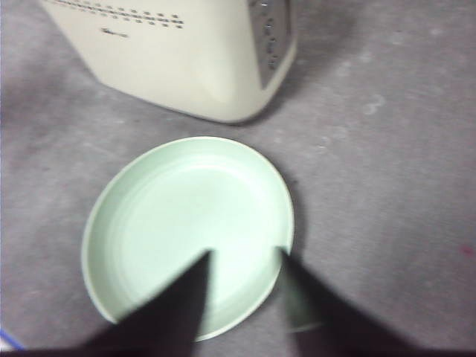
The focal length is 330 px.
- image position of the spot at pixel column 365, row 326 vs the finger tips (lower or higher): Lower
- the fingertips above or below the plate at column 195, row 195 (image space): Below
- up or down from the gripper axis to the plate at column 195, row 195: Down
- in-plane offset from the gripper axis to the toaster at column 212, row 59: Left by 2.8 centimetres / up by 6.2 centimetres
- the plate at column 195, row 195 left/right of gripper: Left
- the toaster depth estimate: 29.2 centimetres
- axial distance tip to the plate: 21.8 centimetres
